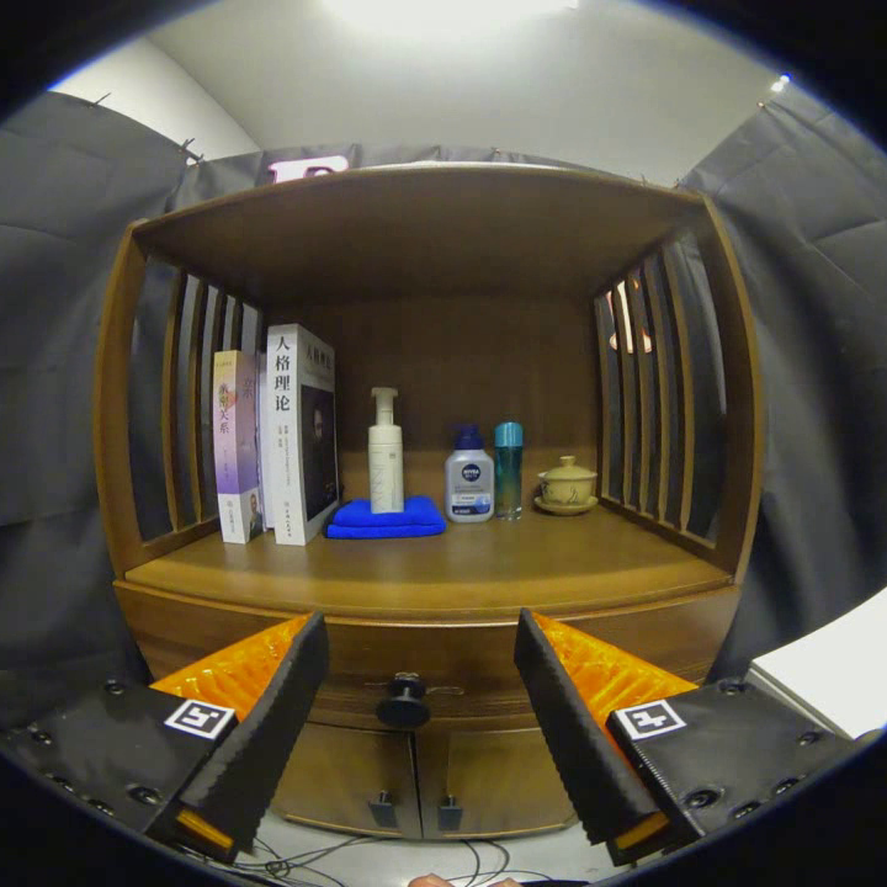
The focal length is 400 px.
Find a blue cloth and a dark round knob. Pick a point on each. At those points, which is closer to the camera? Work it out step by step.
Blue cloth: pixel (418, 521), depth ≈ 45.1 cm
Dark round knob: pixel (402, 710), depth ≈ 22.5 cm
Comparison: 22.5 < 45.1
Answer: dark round knob
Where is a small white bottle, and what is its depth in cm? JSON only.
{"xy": [386, 457], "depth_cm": 49.8}
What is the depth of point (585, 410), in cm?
57.9
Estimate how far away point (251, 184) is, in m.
0.87
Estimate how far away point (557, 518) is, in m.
0.50
